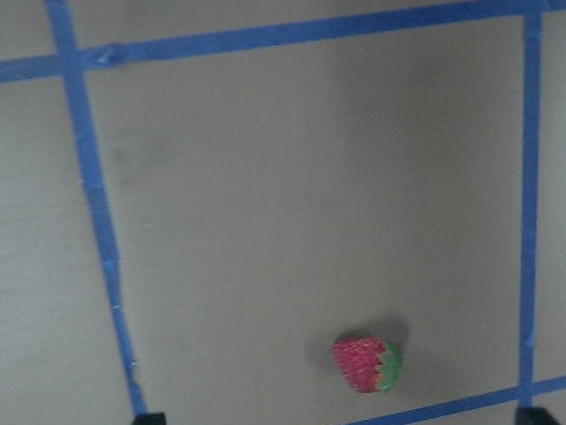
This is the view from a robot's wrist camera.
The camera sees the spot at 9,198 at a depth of 28.4 centimetres.
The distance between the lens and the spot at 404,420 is 35.6 centimetres.
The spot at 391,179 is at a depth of 31.3 centimetres.
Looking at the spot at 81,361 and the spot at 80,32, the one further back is the spot at 81,361.
